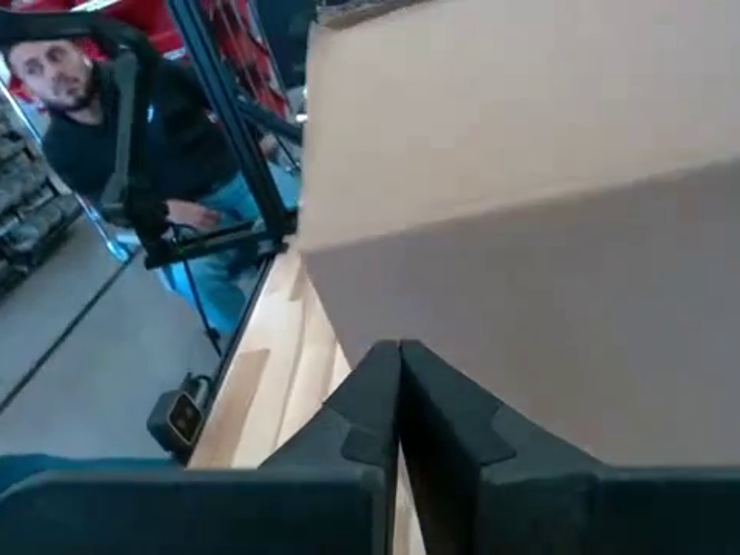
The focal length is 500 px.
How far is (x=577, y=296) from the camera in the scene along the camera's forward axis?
18.3cm

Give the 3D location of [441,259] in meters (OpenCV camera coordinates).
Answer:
(0.026, -0.006, 0.180)

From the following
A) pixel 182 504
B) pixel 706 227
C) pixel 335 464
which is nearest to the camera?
pixel 182 504

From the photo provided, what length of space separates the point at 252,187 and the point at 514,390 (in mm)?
648

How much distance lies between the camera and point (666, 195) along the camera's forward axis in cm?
16.0

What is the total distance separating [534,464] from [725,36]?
20.7 centimetres

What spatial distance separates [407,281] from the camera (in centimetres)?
18.6

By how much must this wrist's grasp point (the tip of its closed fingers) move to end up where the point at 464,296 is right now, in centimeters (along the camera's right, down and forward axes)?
(2.8, -1.2, 7.8)

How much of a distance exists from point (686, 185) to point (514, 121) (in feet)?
0.209

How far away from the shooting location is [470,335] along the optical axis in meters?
0.197

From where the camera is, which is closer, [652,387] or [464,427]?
[464,427]

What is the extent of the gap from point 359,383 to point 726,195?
5.73 inches

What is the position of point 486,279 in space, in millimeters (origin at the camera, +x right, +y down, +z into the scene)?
(42, 1, 183)

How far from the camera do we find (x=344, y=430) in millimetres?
64

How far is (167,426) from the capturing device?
484mm

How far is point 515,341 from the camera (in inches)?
7.73

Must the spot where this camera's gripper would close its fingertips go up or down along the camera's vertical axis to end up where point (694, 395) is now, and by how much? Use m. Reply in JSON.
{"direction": "down", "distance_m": 0.029}

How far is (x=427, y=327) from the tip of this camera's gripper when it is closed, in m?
0.089

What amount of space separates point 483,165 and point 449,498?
13.6 cm

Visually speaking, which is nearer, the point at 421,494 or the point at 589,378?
the point at 421,494

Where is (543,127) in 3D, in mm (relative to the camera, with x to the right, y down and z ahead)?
(64, -56, 185)

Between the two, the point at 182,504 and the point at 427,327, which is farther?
the point at 427,327

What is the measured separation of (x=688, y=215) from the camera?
0.535ft

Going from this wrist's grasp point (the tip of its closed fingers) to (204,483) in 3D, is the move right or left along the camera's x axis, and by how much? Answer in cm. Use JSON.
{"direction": "left", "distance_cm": 1.8}

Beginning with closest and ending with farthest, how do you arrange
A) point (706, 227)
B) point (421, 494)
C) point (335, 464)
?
point (335, 464), point (421, 494), point (706, 227)

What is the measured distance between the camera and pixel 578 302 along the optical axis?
184mm

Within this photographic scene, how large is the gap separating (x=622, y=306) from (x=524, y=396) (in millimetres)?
56
